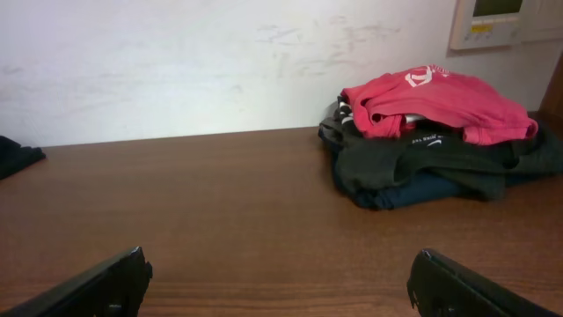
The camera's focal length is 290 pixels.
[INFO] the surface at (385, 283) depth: 27.5 cm
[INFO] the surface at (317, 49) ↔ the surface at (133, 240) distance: 44.6 cm
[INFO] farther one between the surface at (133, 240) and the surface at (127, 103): the surface at (127, 103)
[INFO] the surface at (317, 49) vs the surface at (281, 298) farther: the surface at (317, 49)
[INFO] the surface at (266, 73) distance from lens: 56.9 cm
